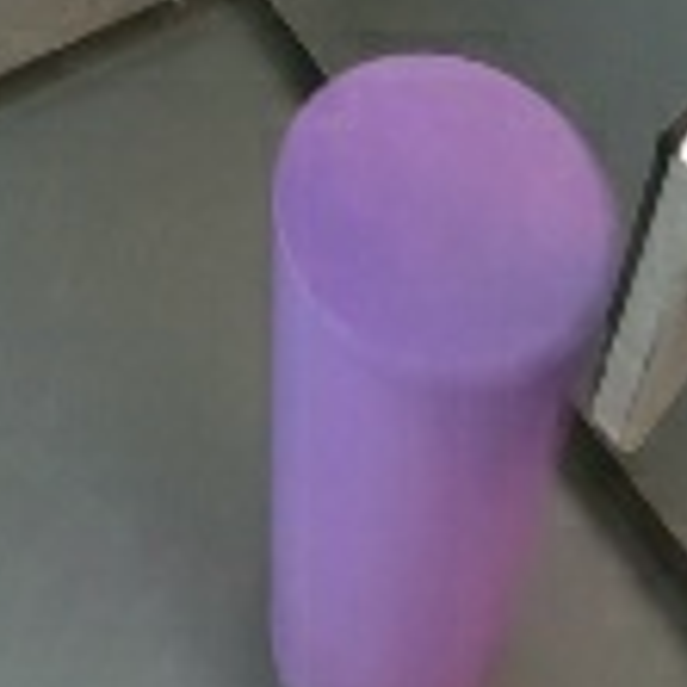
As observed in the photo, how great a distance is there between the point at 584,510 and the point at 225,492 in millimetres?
87

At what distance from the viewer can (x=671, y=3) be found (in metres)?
0.24

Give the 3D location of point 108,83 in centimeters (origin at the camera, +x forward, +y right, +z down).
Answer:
(29.8, -7.3, -6.0)

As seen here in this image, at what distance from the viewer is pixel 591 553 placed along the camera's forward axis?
232mm

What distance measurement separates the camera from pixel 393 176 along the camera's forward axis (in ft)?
0.46

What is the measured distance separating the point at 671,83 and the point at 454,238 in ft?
0.41

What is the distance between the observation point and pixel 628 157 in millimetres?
238

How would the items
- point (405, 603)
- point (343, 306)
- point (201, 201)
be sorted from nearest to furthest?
point (343, 306) < point (405, 603) < point (201, 201)

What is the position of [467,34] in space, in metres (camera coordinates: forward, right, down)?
(0.268, 0.034, -0.064)

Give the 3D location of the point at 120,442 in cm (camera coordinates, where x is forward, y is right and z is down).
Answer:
(23.8, -5.5, 1.8)

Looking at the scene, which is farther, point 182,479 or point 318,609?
point 182,479

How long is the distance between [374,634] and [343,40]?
162 mm

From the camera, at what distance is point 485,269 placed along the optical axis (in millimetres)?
132

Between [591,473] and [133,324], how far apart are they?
0.397 feet

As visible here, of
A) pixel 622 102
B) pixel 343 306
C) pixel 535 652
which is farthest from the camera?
pixel 622 102

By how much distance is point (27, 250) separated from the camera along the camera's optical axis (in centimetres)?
26.4

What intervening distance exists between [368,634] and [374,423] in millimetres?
47

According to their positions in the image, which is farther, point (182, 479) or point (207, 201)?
point (207, 201)

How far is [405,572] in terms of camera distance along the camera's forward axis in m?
0.15

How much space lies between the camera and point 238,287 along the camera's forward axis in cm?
26.4

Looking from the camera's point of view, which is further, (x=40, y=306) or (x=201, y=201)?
(x=201, y=201)

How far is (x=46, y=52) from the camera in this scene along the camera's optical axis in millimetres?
301

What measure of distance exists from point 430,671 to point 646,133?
11.7 centimetres
